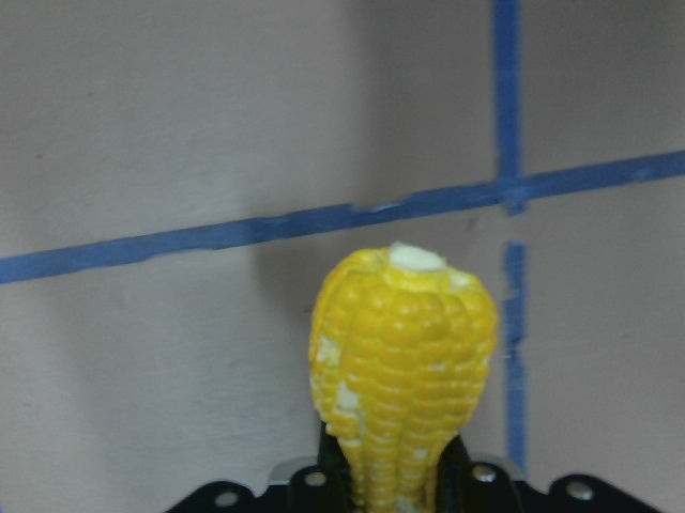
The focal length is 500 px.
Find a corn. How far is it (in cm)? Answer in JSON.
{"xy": [402, 341], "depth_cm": 11.7}
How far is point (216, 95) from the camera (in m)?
0.194
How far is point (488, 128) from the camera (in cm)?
20.7
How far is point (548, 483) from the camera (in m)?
0.261
